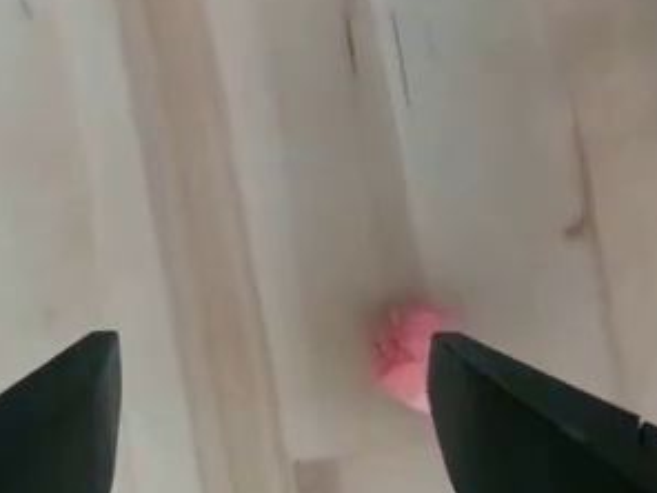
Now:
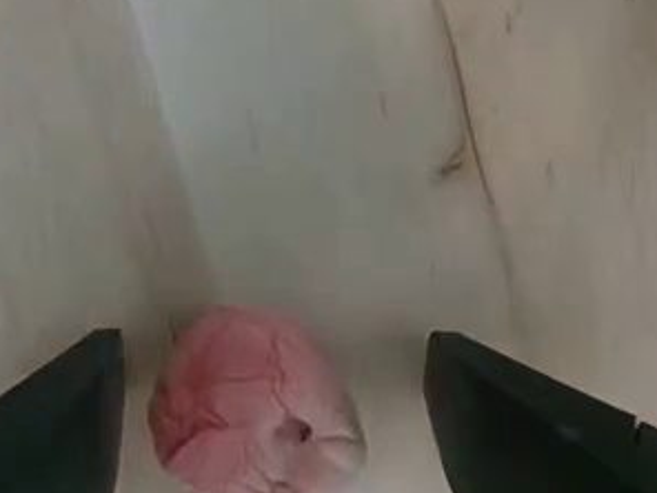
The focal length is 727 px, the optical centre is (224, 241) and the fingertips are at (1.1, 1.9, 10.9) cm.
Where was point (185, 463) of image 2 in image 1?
[391, 381]
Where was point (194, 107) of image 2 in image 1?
[424, 181]
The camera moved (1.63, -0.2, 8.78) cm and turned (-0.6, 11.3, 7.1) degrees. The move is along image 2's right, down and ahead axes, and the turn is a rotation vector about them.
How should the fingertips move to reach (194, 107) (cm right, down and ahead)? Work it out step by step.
In image 1: (424, 181)
Lens distortion: small
With the camera's turn undone = (424, 181) rotated by (0.6, -11.3, -7.1) degrees = (267, 161)
Parallax in x = 267 - 194 = 73 px
Pixels from centre = 267 - 224 = 43 px
Depth = (focal length * move right - pixels from centre * move ahead) / parallax = (727 * 1.63 - 43 * 8.78) / 73 = (1185.01 - 377.54) / 73 = 807.47 / 73 = 11.1 cm
Right of the camera = (x - centre x) * depth / focal length = (194 - 224) * 11.1 / 727 = -0.5 cm
Down from the camera = (y - centre y) * depth / focal length = (107 - 241) * 11.1 / 727 = -2.0 cm
From the fingertips = (right, down, depth) - fingertips = (-0.5, -2.0, 11.1) - (1.1, 1.9, 10.9) = (-1.6, -3.9, 0.2) cm
Between the fingers? no
